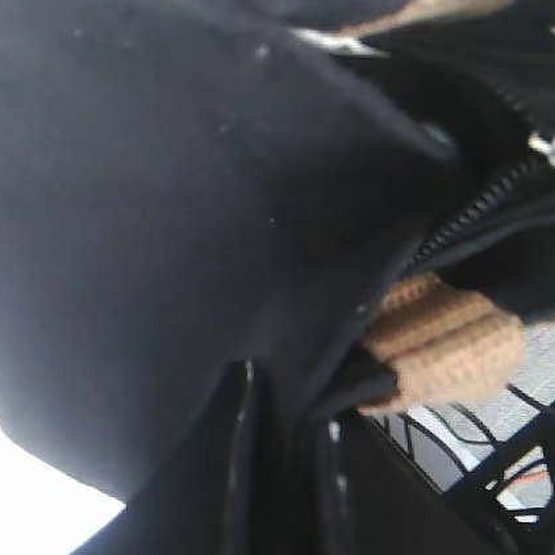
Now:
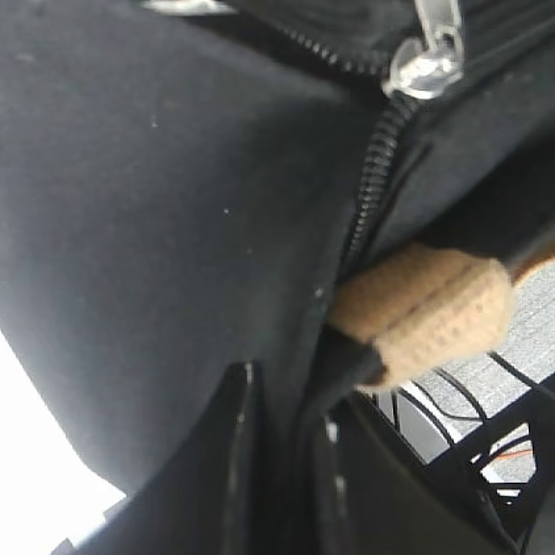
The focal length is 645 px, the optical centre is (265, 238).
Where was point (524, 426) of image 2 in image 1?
[537, 450]
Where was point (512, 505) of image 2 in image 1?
[531, 532]
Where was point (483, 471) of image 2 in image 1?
[499, 498]
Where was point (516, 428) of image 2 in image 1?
[529, 451]
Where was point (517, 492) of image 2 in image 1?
[535, 518]
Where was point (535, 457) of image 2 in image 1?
[551, 479]
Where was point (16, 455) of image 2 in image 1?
[19, 506]
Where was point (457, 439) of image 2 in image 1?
[471, 468]
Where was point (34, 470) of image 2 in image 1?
[38, 520]
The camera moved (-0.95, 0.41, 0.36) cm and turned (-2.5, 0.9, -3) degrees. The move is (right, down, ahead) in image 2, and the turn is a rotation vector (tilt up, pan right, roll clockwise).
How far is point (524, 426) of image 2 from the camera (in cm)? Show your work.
In image 1: (537, 450)
Lens distortion: small
With the camera's turn undone = (537, 450) rotated by (2.5, -0.9, 3) degrees = (511, 431)
Shift in x = 511 - 524 = -13 px
Pixels from centre = 511 - 265 = 246 px
Depth = (focal length * move right - pixels from centre * move ahead) / shift = (645 * (-0.95) - 246 * 0.36) / (-13) = (-612.75 - 88.56) / (-13) = -701.31 / (-13) = 53.9 cm
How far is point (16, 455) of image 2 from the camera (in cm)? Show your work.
In image 1: (19, 506)
Lens distortion: small
With the camera's turn undone = (19, 506) rotated by (2.5, -0.9, 3) degrees = (-1, 462)
Shift in x = -1 - 16 = -17 px
Pixels from centre = -1 - 265 = -266 px
Depth = (focal length * move right - pixels from centre * move ahead) / shift = (645 * (-0.95) - (-266) * 0.36) / (-17) = (-612.75 - (-95.76)) / (-17) = -516.99 / (-17) = 30.4 cm
